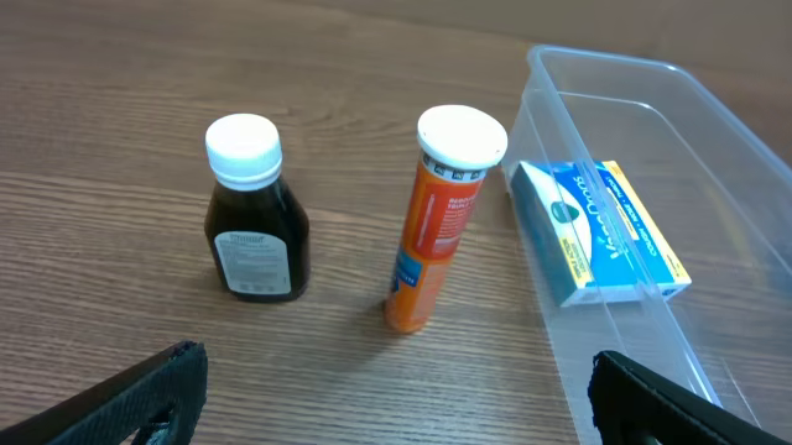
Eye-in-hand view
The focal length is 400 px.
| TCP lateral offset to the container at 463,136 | 2.4 cm right |
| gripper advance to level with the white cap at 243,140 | 9.3 cm |
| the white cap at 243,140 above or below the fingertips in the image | above |
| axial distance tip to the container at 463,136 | 7.3 cm |
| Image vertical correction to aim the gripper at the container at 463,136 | up |
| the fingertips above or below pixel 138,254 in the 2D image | below |
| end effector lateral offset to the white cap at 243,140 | 6.3 cm left |
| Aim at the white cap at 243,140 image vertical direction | up |
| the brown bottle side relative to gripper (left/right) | left |
